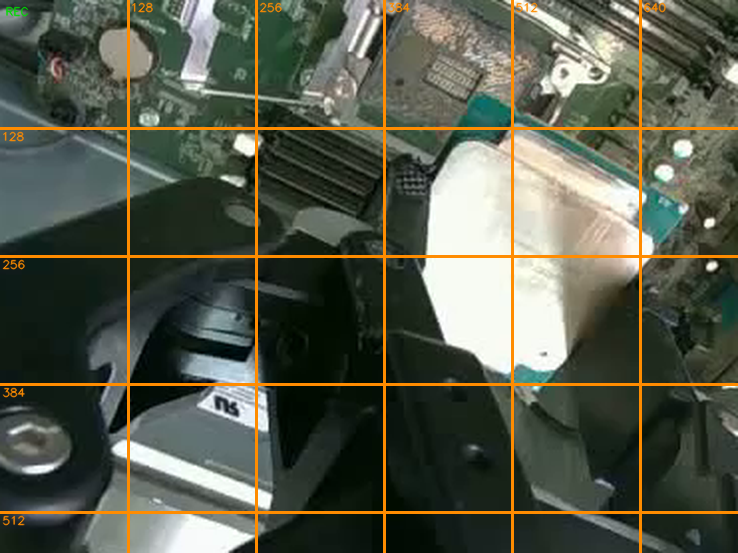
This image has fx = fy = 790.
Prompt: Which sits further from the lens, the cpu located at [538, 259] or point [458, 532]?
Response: the cpu located at [538, 259]

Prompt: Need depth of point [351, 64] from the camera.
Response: 300 mm

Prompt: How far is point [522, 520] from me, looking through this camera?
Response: 71 mm

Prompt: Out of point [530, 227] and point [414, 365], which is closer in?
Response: point [414, 365]

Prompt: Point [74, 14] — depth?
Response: 312 mm

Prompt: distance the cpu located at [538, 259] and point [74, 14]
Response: 238 mm

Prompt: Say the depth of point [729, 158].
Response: 306 mm

